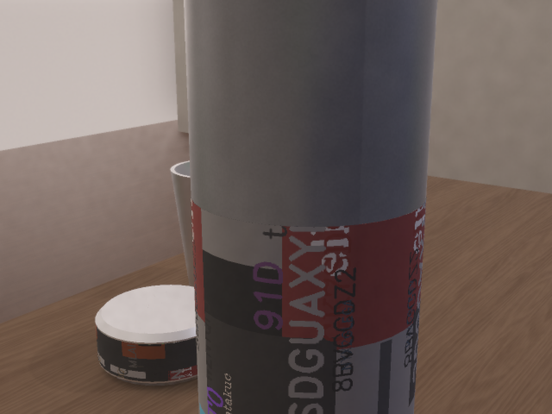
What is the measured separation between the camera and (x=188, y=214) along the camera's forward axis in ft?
1.763

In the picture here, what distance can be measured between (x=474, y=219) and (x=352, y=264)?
0.568 metres

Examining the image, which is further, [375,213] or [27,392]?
[27,392]

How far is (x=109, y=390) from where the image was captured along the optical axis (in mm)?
421

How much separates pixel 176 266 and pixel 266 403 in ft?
1.283

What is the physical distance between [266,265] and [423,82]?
79mm

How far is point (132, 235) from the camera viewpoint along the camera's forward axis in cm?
314.0

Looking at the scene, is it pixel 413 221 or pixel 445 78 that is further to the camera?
pixel 445 78

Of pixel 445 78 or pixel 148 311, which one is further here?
pixel 445 78

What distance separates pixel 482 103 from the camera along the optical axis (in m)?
3.892

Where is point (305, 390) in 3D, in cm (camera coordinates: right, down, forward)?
(1.0, 6.3, 23.7)

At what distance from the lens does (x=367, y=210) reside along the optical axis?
22.3 cm

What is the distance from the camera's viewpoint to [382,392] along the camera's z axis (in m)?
0.246

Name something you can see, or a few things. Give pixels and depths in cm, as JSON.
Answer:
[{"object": "can", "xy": [149, 335], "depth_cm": 41.5}]

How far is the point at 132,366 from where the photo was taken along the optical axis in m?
0.420

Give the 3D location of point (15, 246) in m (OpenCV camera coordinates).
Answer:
(-1.130, 0.170, 3.006)

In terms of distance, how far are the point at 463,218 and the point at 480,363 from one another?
333 millimetres

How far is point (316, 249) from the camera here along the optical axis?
223 mm
